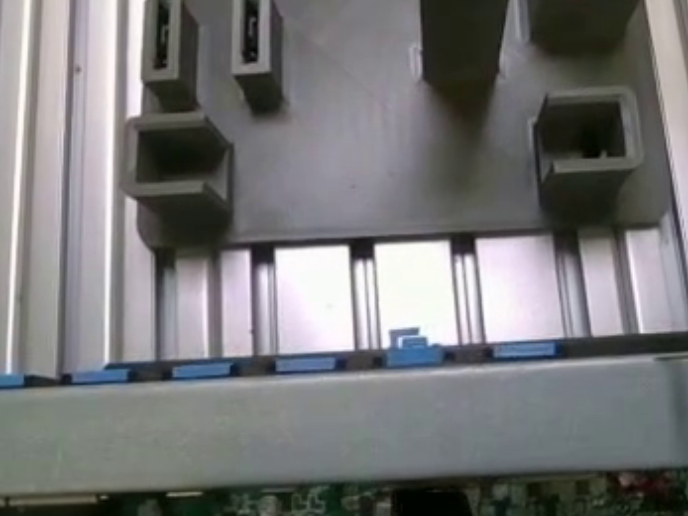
> How far is the spot at pixel (572, 66) from me, looking through this camera (inches)?
roughly 12.2 inches
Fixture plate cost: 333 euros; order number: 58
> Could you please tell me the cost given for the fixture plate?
333 euros
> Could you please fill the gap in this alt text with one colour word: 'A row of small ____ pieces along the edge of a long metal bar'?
Blue
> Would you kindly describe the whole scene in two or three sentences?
A dark grey plate with several raised, open holders sits on a grooved metal surface. In front of it, a long grey bar runs across the view with a row of small blue pieces along its far edge. Part of a green circuit board shows at the very bottom.
> Out of the spot at pixel (423, 20) and the spot at pixel (68, 52), which is closer in?
the spot at pixel (423, 20)
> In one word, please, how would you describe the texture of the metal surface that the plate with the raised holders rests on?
Grooved
> Let me know whether the grey parts tray at (371, 155) is farther from the camera than 23 inches.
no
> distance from camera to the spot at pixel (244, 316) (inches)?
roughly 12.1 inches
